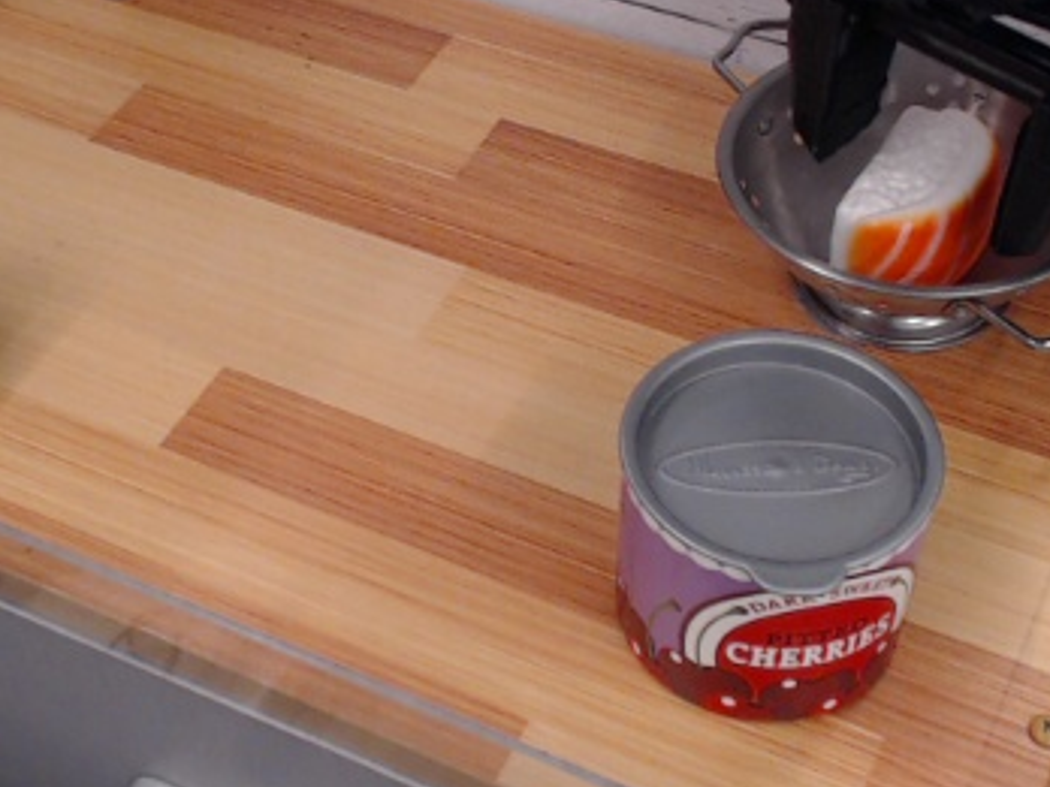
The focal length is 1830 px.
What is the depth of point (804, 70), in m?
0.44
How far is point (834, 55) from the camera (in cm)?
43.2
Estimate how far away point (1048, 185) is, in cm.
41.0
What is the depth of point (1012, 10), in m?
0.39
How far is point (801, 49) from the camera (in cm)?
43.9
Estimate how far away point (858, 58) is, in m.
0.44
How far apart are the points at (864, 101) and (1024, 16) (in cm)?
7.2
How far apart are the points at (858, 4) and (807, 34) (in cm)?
1.4
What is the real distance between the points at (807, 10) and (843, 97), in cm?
2.9
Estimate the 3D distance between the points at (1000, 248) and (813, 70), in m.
0.06
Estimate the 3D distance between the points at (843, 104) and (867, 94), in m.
0.01
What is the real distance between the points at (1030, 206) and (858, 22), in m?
0.06
